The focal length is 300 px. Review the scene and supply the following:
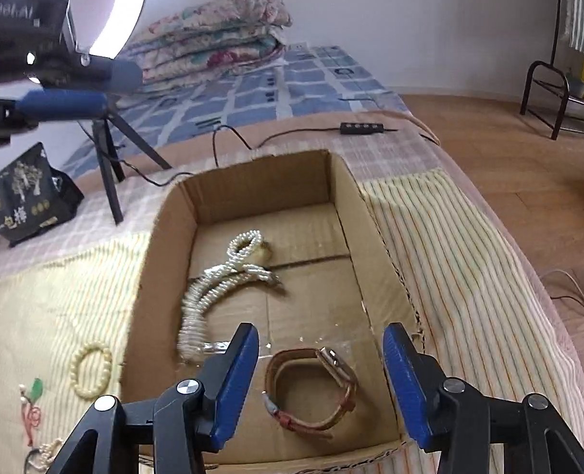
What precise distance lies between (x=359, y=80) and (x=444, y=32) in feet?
3.422

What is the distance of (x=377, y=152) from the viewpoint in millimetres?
390

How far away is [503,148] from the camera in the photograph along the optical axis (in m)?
0.982

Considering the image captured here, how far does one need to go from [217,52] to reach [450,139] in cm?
98.0

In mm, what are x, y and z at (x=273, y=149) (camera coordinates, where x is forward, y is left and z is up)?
(436, 29, 133)

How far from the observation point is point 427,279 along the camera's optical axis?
0.230 metres

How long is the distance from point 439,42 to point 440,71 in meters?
0.181

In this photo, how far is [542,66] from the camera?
104.0 centimetres

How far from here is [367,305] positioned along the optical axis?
0.218 meters

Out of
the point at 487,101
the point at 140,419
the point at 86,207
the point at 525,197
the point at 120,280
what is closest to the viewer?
the point at 140,419

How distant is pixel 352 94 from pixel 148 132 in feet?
1.689

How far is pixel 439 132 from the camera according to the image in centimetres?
110.4

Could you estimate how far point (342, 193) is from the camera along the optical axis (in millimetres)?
270

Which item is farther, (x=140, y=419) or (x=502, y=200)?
(x=502, y=200)

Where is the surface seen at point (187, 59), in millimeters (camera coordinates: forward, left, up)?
(909, 401, 658)

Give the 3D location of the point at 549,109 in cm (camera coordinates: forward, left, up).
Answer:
(129.2, -169.9, 91.3)

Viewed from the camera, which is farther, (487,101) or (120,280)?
(487,101)

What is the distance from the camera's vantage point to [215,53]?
2.988ft

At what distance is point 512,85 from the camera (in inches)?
52.35

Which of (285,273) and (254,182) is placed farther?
(254,182)

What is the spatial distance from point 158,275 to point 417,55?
1.694 metres

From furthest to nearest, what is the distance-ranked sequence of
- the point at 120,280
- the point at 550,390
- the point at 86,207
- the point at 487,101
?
the point at 487,101 > the point at 86,207 > the point at 120,280 > the point at 550,390

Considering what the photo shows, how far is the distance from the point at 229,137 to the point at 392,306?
429 millimetres
